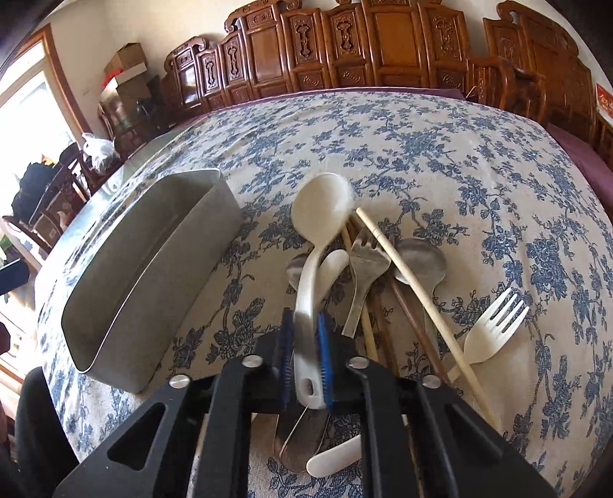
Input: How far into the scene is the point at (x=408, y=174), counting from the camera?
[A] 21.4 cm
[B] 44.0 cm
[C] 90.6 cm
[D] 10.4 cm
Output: [A]
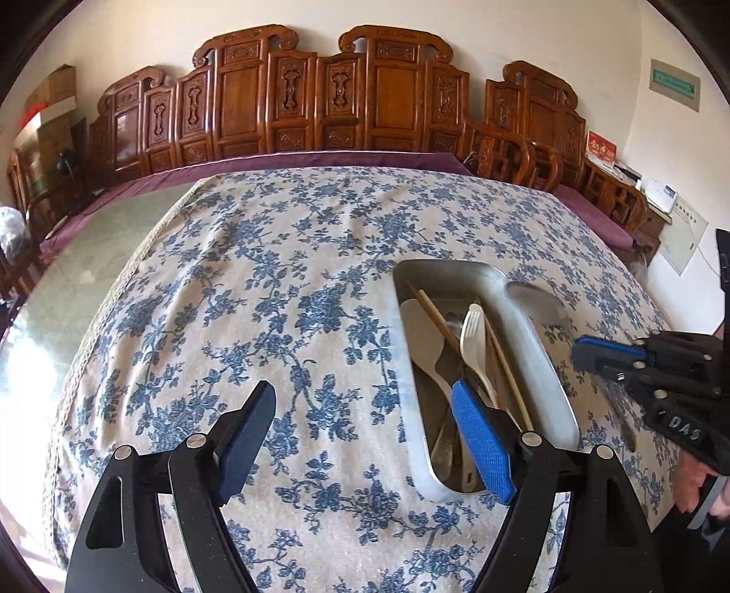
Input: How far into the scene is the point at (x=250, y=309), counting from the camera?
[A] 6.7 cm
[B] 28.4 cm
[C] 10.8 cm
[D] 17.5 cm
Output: [B]
